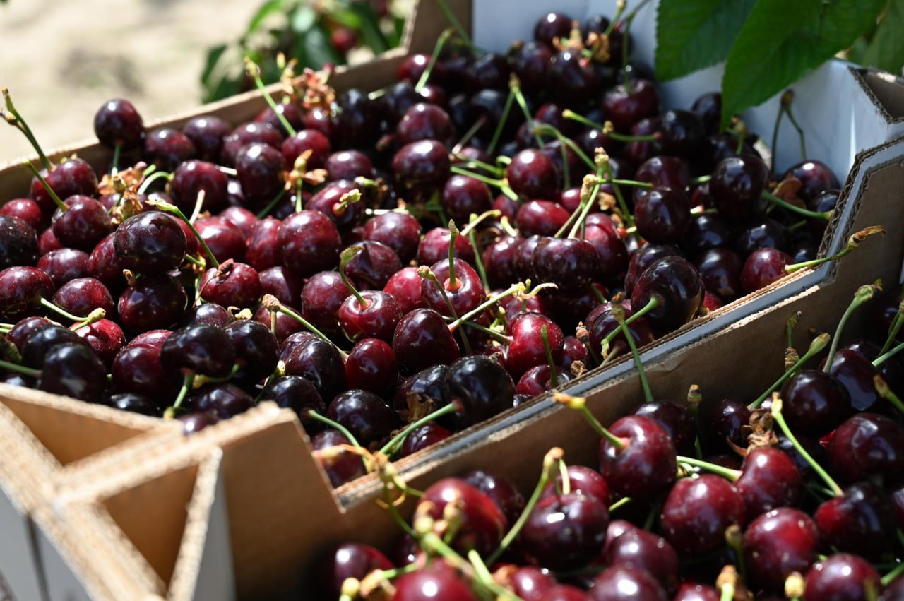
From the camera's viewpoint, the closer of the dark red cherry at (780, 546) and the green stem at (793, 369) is the dark red cherry.
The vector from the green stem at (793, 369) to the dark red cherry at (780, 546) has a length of 9 cm.
